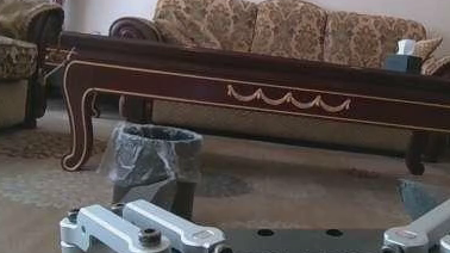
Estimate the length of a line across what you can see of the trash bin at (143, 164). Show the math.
True size ≈ 24.9 cm
Edge pixels: (104, 156), (198, 176)
Apparent size = √((198 − 104)² + (176 − 156)²) = 96 px
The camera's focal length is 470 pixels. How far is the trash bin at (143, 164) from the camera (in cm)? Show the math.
Depth = focal length × true size ÷ apparent size = 470 × 24.9 ÷ 96 = 121.9 cm
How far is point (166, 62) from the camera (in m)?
1.705
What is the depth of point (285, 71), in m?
1.709
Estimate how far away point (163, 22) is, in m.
2.979
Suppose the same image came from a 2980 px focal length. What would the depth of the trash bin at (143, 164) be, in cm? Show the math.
Depth = focal length × true size ÷ apparent size = 2980 × 24.9 ÷ 96 = 772.9 cm
